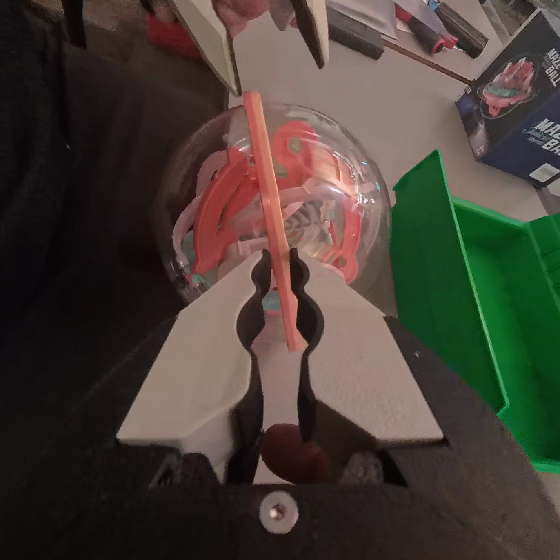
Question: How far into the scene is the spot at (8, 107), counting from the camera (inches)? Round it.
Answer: 8 in.

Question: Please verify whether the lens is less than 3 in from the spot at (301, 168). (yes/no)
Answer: No.

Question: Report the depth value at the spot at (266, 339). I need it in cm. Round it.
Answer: 28 cm.

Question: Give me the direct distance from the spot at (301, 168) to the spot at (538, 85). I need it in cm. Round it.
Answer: 54 cm.

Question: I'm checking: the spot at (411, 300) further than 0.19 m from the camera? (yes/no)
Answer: Yes.

